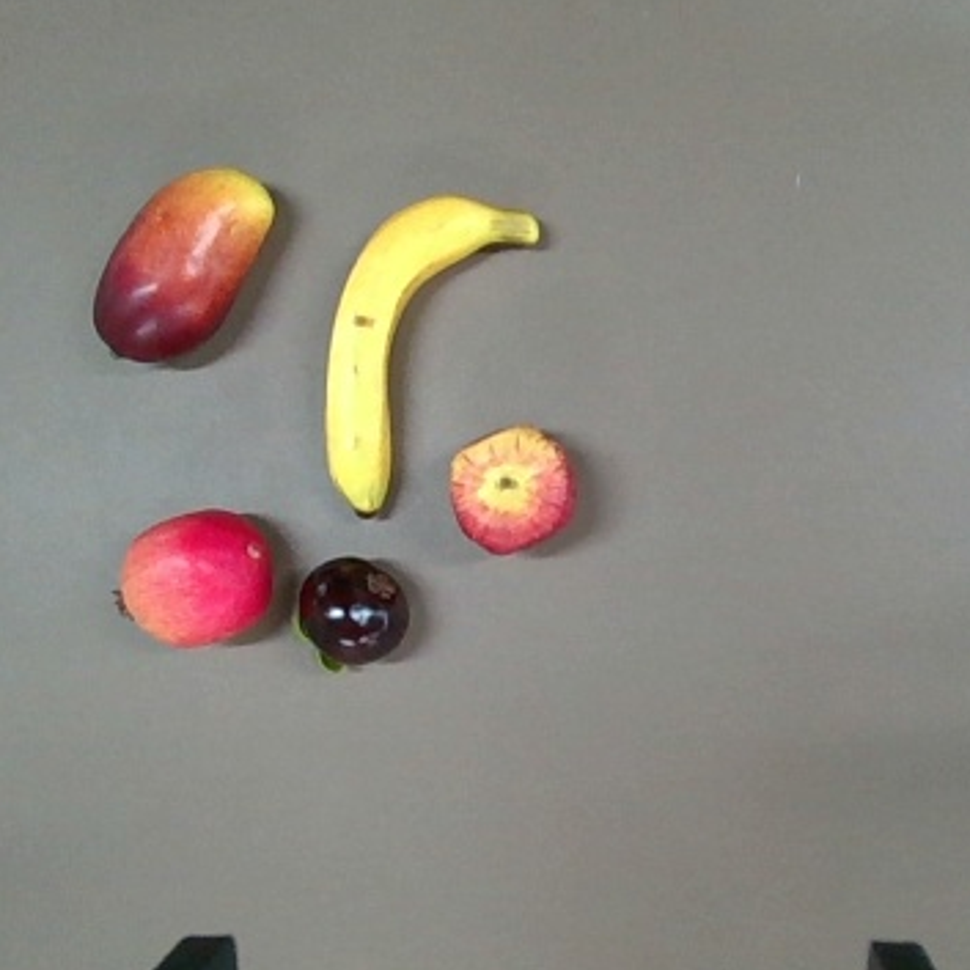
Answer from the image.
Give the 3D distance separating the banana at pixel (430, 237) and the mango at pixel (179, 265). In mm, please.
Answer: I'd say 133 millimetres.
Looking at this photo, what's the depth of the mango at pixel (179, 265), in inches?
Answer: Roughly 22.2 inches.
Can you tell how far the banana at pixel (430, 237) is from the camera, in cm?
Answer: It's about 57.8 centimetres away.
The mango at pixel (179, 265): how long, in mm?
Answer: Probably 116 millimetres.
